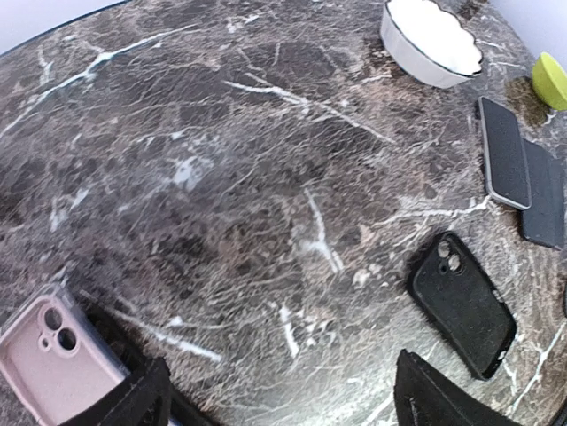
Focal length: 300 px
Input: Would moving the gripper 5.2 centimetres in its pointing direction leave it still before the black phone case @ column 459, row 299?
Output: yes
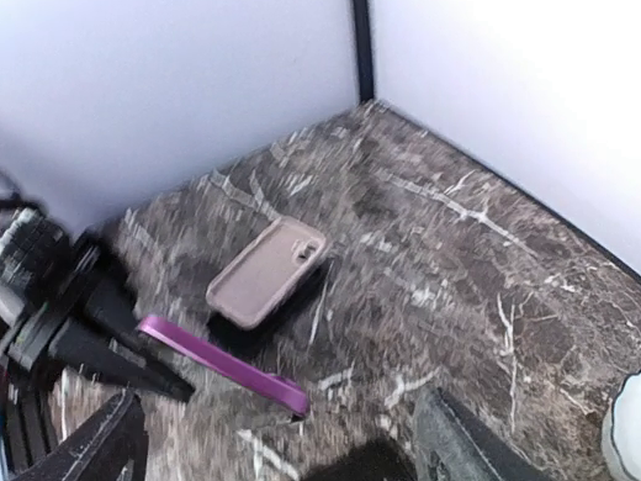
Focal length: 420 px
Input: Would moving the gripper 20 centimetres in its pointing direction leave it still before the phone case @ column 289, row 248?
Output: yes
